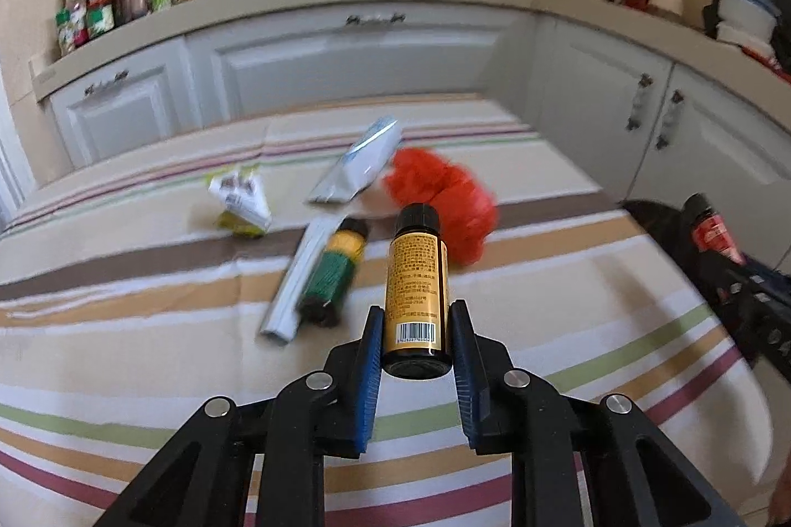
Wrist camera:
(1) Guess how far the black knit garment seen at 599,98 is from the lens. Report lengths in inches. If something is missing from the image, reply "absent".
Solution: absent
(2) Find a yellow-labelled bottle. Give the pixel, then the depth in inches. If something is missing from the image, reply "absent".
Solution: 415,292, 4.5 inches
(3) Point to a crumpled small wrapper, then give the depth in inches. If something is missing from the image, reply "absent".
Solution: 241,203, 8.0 inches
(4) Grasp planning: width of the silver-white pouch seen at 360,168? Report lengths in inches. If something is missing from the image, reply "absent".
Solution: Around 1.2 inches.
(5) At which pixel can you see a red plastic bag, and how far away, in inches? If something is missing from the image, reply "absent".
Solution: 445,203, 7.6 inches
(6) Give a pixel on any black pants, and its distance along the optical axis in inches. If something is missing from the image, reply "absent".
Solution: absent
